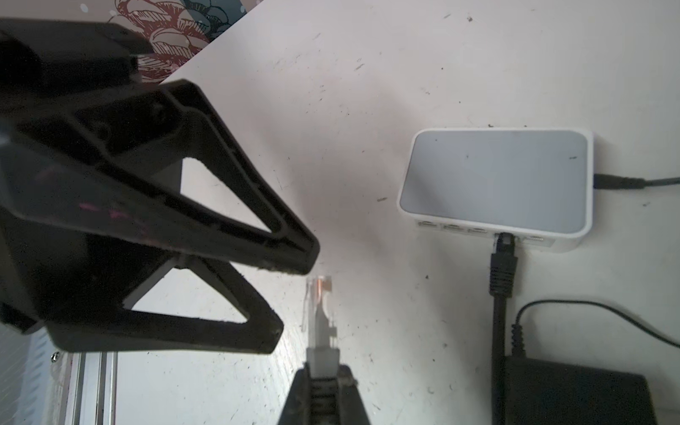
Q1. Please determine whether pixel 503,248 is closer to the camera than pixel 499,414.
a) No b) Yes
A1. a) No

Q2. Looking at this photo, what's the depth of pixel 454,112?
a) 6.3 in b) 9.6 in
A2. b) 9.6 in

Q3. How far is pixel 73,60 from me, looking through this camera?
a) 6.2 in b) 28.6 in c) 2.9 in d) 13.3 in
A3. c) 2.9 in

